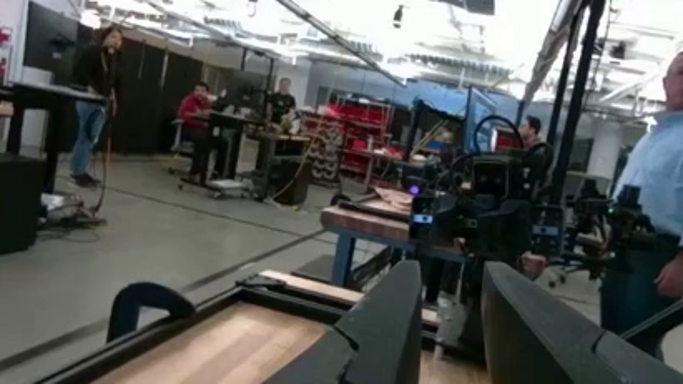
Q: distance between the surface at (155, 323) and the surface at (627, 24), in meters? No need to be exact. Approximately 5.4 m.
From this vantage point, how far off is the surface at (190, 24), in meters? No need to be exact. Approximately 6.0 m.
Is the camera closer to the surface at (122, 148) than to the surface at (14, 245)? No.
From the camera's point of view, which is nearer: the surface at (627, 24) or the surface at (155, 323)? The surface at (155, 323).
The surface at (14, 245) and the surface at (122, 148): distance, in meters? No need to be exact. Approximately 2.4 m.
